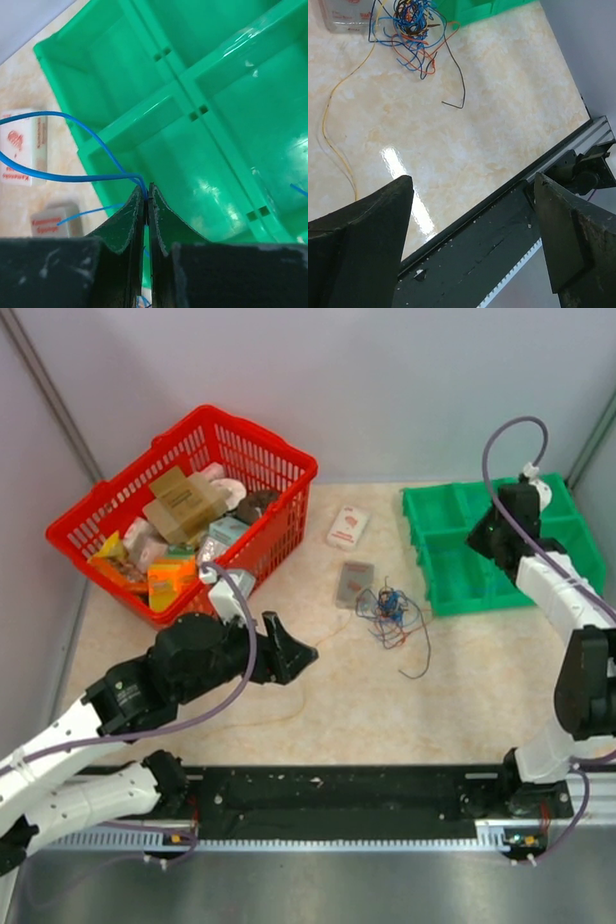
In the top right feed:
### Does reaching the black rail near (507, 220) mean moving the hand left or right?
right

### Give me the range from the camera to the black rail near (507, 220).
19.1 in

